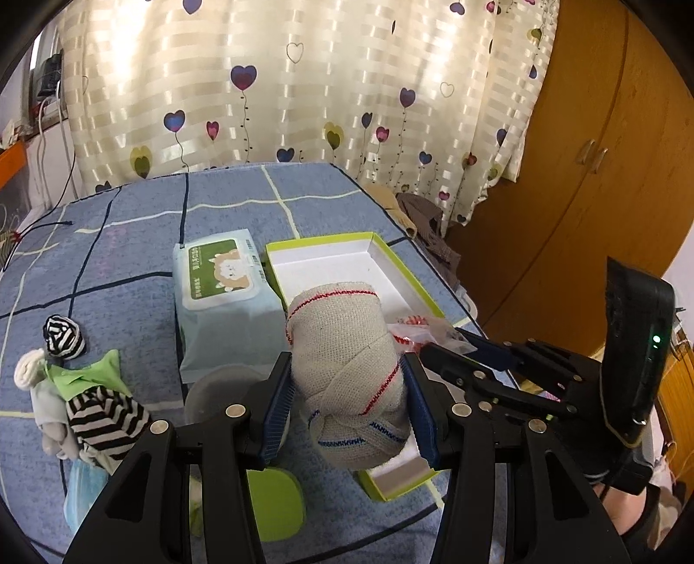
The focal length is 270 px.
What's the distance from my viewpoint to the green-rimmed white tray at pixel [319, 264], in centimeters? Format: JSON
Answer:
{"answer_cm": 33.7}
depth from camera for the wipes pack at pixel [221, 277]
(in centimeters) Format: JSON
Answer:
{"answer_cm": 19.9}
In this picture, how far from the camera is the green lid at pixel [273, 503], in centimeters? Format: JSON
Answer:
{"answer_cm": 11.1}
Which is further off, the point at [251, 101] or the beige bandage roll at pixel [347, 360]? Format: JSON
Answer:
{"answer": "point at [251, 101]"}
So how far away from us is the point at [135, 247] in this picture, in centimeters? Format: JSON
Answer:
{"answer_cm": 28.7}
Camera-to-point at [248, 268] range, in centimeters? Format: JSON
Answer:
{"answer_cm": 21.5}
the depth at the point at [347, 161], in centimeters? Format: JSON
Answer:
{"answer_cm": 66.0}
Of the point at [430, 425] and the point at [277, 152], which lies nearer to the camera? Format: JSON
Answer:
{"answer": "point at [430, 425]"}
